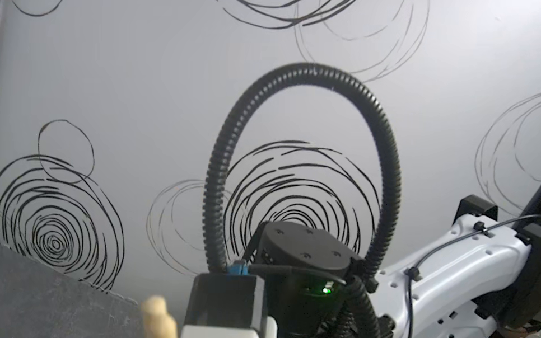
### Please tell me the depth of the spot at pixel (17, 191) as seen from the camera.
The camera is 70.3 cm from the spot at pixel (17, 191).

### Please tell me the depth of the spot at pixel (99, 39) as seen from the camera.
The camera is 66.4 cm from the spot at pixel (99, 39).

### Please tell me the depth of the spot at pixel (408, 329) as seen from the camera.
The camera is 32.7 cm from the spot at pixel (408, 329).

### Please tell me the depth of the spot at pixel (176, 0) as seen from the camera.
The camera is 65.7 cm from the spot at pixel (176, 0).

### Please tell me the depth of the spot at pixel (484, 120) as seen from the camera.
The camera is 70.1 cm from the spot at pixel (484, 120).

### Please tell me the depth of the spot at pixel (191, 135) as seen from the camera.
The camera is 69.2 cm from the spot at pixel (191, 135).

